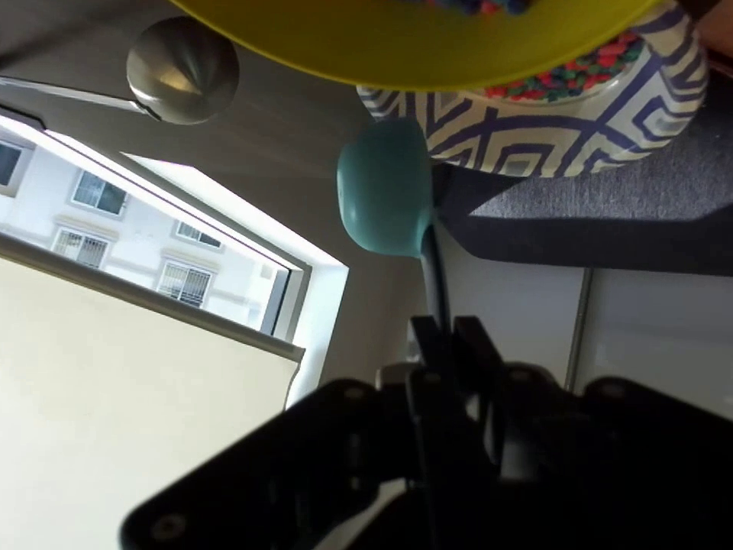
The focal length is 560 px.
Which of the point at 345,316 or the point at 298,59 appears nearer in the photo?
the point at 298,59

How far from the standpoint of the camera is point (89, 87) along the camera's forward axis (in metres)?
0.47

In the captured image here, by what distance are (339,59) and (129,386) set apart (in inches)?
50.26

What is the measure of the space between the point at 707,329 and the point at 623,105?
1464 millimetres

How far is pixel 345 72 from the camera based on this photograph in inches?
8.78

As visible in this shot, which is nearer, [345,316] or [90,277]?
[90,277]

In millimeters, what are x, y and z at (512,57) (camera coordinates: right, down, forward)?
(51, -76, 197)

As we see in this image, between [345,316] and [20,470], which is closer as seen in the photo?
[20,470]

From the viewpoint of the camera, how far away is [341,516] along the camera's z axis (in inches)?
4.54

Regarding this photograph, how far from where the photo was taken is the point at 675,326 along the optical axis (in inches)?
60.85

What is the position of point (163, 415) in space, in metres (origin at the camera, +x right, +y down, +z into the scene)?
(-0.507, 0.351, 1.381)

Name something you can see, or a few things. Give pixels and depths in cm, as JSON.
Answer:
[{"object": "metal ladle", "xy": [184, 69], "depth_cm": 33.8}, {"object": "white plate", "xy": [519, 145], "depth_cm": 34.2}, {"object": "yellow plate", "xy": [389, 54], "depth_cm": 22.0}, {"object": "blue serving spoon", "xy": [386, 191], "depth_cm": 18.7}]

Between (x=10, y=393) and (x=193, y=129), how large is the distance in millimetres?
911

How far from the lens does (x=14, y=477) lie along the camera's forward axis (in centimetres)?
111.8

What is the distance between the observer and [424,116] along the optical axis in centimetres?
32.2

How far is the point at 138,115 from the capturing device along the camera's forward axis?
50.6 cm

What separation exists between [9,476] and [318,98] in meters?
1.13

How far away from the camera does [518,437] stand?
4.42 inches
